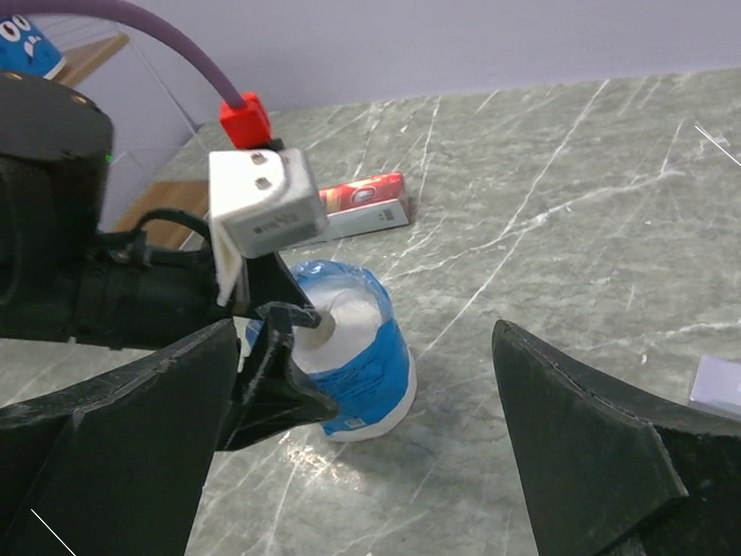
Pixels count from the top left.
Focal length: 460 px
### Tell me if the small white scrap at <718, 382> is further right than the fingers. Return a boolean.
True

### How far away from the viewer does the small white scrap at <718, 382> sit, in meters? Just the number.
0.293

